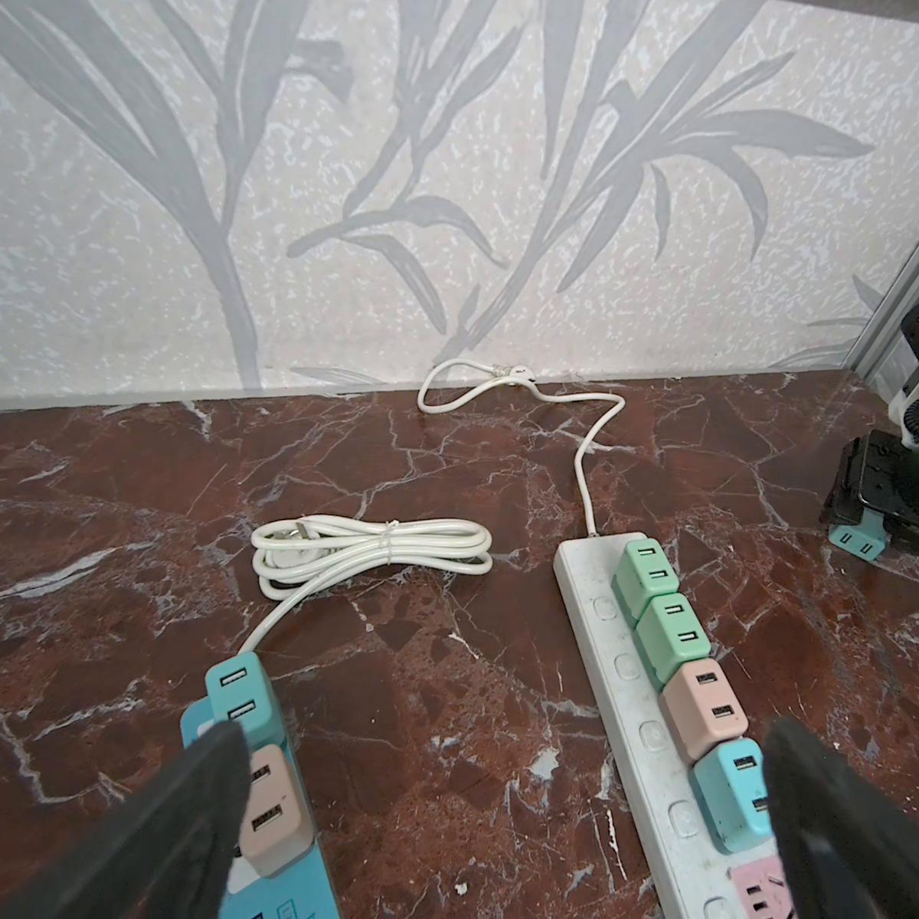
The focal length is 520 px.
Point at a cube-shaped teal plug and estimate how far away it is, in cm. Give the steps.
Location: (240, 691)
Edges: (228, 658), (258, 748)
Size in the image = √((258 - 228)² + (748 - 658)²) = 95 px
Real size ≈ 4.6 cm
Depth = focal length · real size / size in the image = 520 · 4.6 / 95 = 25.2 cm
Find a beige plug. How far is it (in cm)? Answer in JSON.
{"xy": [276, 834], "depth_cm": 22.9}
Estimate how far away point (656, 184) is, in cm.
53.0
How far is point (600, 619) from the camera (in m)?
0.371
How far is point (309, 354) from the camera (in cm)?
56.0
